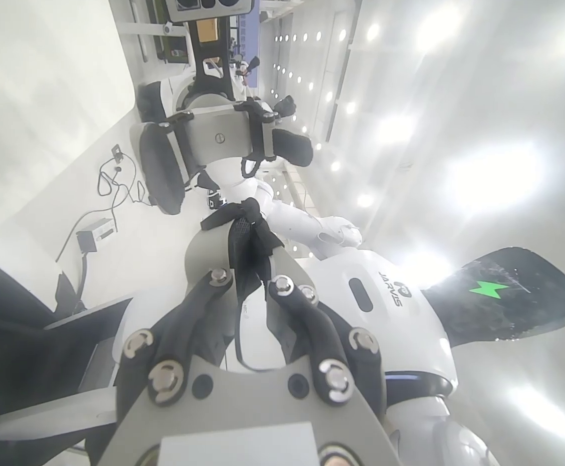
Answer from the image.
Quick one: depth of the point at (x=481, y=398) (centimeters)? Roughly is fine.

383 centimeters

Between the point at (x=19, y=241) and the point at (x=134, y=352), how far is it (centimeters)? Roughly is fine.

79 centimeters

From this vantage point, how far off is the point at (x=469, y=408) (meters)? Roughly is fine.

3.96 meters

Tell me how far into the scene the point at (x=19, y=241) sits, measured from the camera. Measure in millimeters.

506 millimeters

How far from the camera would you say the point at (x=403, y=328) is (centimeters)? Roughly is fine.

41 centimeters

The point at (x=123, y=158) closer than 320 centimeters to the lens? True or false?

True

